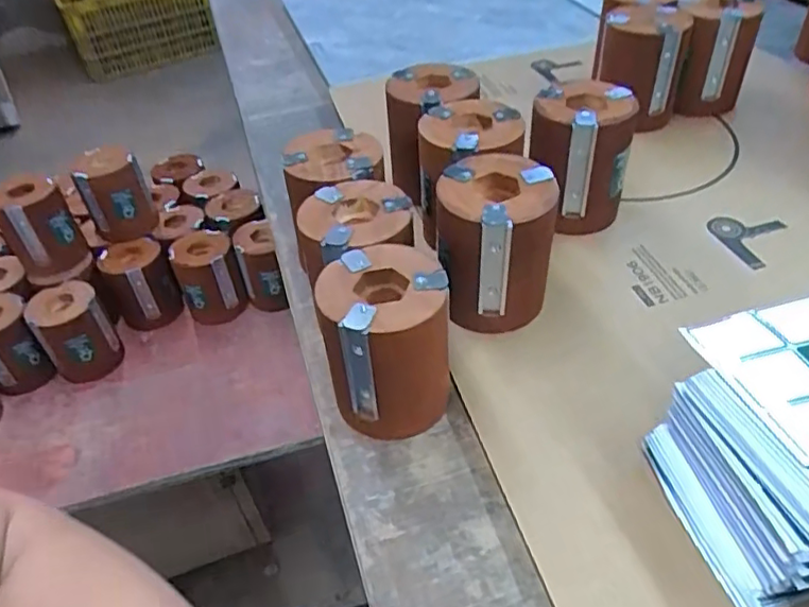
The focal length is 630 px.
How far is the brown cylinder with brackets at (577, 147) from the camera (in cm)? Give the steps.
Edge pixels: (584, 78), (583, 234)
Physical size: about 13.0 cm
Size in pixels = sqrt((584 - 583)^2 + (234 - 78)^2) = 156 px
Distance from the camera = focal length * physical size / size in pixels = 630 * 13.0 / 156 = 52.5 cm
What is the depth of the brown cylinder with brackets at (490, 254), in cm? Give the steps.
Edge pixels: (496, 153), (496, 333)
Physical size: about 13.0 cm
Size in pixels = 333 - 153 = 180 px
Distance from the camera = focal length * physical size / size in pixels = 630 * 13.0 / 180 = 45.5 cm
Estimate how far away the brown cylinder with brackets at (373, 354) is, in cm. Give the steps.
Edge pixels: (384, 244), (384, 440)
Physical size: about 12.4 cm
Size in pixels = 440 - 244 = 196 px
Distance from the camera = focal length * physical size / size in pixels = 630 * 12.4 / 196 = 39.9 cm
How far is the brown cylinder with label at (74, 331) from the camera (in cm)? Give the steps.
Edge pixels: (48, 287), (104, 376)
Physical size: about 12.9 cm
Size in pixels = sqrt((104 - 48)^2 + (376 - 287)^2) = 105 px
Distance from the camera = focal length * physical size / size in pixels = 630 * 12.9 / 105 = 77.4 cm
